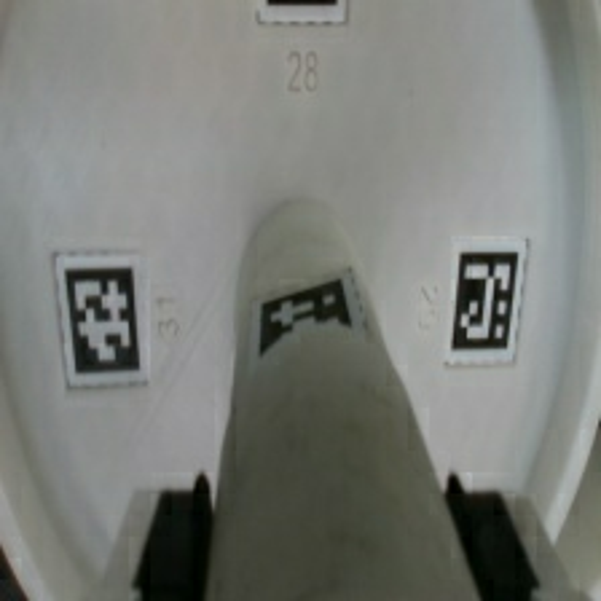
The spot at column 60, row 564 has a depth from the camera of 14.6 centimeters.
Relative to the camera, the spot at column 108, row 360 sits at a depth of 13.8 centimeters.
The real-world distance between the spot at column 285, row 97 and the spot at column 60, row 564 is approximately 11.8 centimeters.
Along the viewing axis, the spot at column 559, row 468 lies beyond the spot at column 151, row 81 by 2.8 centimeters.
Straight-line distance, the spot at column 108, row 360 to the spot at column 559, row 468: 15.6 centimeters.
